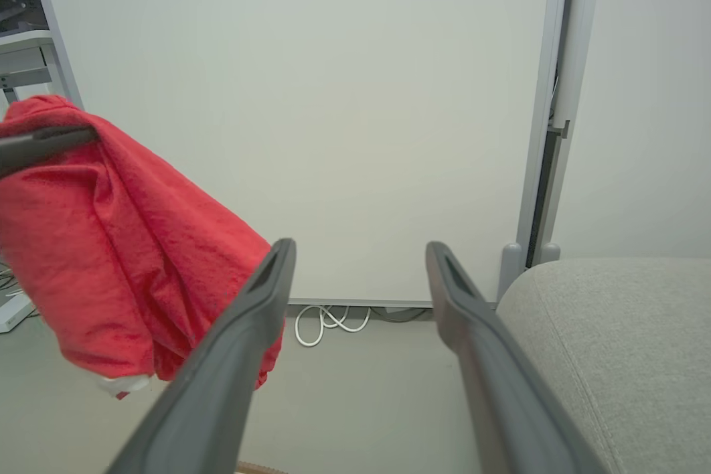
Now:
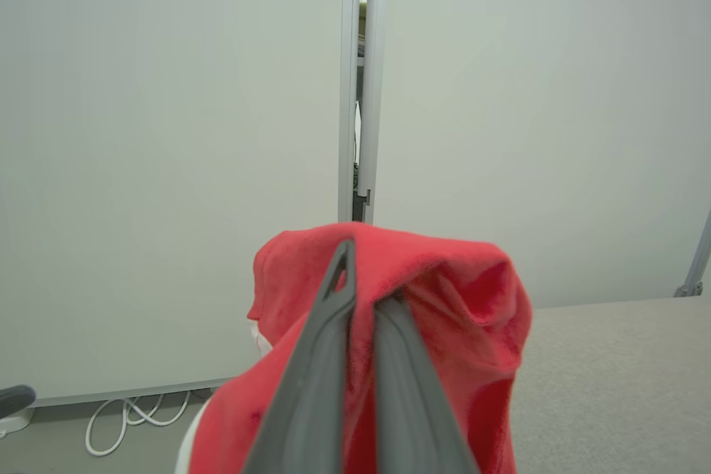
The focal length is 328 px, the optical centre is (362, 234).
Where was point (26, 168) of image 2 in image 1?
[267, 110]
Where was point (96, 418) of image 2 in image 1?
[300, 318]
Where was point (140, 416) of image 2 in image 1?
[333, 321]
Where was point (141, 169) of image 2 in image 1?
[352, 108]
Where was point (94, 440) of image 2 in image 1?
[301, 334]
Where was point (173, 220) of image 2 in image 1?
[374, 155]
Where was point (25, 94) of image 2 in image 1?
[268, 46]
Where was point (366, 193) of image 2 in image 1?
[564, 124]
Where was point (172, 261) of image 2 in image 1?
[369, 192]
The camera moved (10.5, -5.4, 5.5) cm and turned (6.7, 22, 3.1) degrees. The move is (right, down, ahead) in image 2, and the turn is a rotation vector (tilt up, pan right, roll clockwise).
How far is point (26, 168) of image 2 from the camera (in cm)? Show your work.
Same point in image 1: (267, 110)
Lens distortion: too large to triangulate
Estimated depth ≈ 52.3 cm
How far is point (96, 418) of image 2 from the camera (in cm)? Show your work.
Same point in image 1: (300, 318)
Lens distortion: too large to triangulate
Estimated depth ≈ 70.6 cm
